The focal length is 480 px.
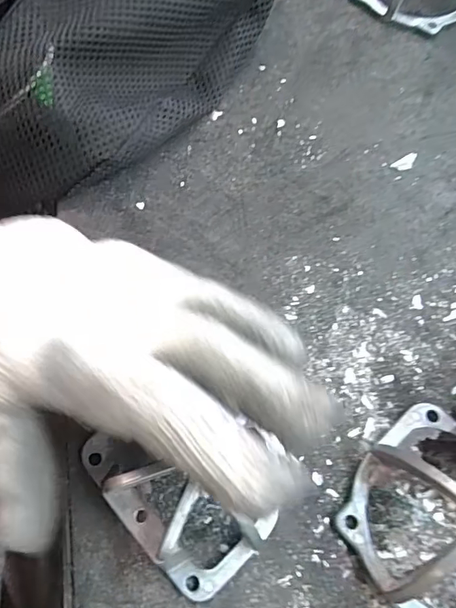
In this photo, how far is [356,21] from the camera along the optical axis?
0.35m

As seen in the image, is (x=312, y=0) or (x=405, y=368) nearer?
(x=405, y=368)

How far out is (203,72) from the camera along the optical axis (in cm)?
30.9

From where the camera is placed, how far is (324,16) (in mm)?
346

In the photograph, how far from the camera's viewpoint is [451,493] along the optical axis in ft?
0.62

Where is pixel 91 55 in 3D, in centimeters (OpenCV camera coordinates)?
(-7.7, -14.0, 26.2)

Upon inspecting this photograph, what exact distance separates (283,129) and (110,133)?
11.1 centimetres

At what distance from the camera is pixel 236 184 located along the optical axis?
0.944 feet

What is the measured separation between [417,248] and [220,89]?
159mm

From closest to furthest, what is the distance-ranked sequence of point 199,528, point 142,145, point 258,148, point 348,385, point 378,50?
1. point 199,528
2. point 348,385
3. point 142,145
4. point 258,148
5. point 378,50

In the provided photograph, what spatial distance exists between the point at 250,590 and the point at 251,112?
10.45 inches

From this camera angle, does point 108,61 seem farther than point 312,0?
No

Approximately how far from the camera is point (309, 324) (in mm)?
257

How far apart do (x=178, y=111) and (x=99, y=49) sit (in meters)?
0.06

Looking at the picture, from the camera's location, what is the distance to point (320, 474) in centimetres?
22.9

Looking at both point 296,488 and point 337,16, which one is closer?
point 296,488

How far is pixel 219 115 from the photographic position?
306 millimetres

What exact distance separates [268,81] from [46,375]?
253 millimetres

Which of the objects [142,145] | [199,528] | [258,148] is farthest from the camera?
[258,148]

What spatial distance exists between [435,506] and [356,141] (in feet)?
0.68

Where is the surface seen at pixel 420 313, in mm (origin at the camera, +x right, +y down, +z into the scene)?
(99, 4, 263)

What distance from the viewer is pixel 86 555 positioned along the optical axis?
0.677 feet

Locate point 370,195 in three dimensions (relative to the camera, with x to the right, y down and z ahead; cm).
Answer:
(8.2, -6.4, 29.0)
